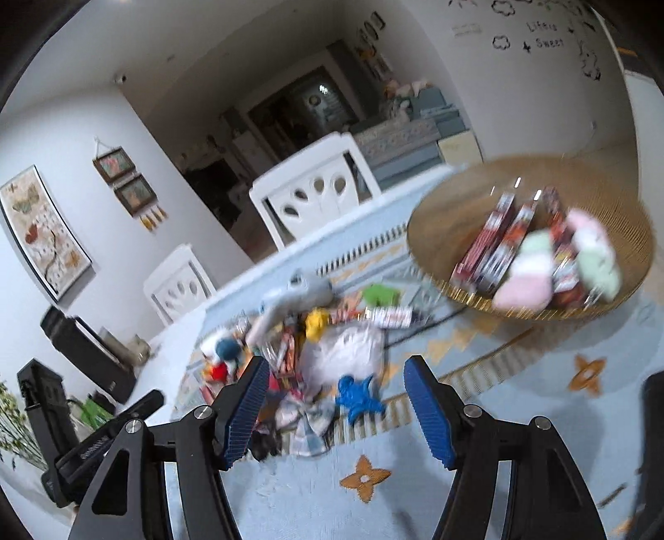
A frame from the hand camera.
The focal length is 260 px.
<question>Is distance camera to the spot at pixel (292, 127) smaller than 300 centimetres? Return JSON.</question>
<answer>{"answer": false}</answer>
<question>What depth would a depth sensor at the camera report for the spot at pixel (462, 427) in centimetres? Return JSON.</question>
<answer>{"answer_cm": 6.7}</answer>
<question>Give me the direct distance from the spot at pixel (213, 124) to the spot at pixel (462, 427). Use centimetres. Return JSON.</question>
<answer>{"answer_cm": 559.1}</answer>
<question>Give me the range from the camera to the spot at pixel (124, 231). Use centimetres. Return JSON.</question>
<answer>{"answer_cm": 91.2}</answer>
